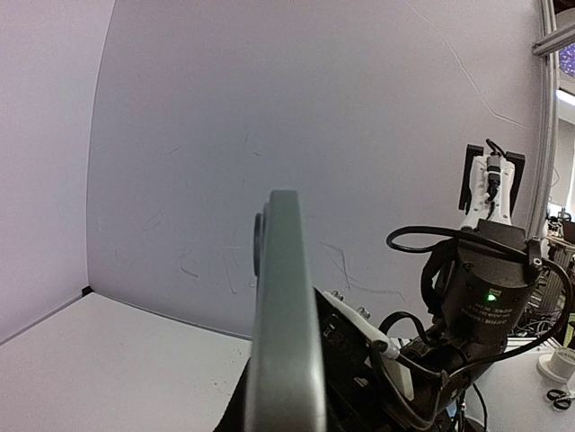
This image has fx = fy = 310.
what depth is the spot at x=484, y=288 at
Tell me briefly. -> The spot at x=484, y=288 is at a depth of 0.134 m.
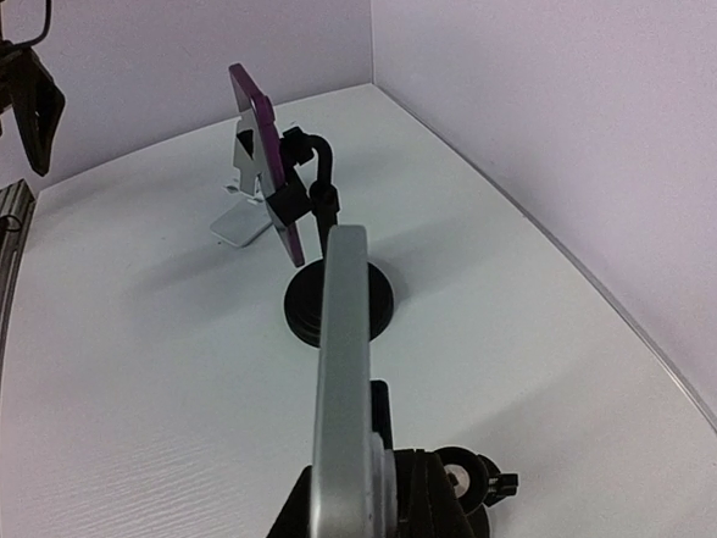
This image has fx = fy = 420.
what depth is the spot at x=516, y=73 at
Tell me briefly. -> The spot at x=516, y=73 is at a depth of 0.460 m.
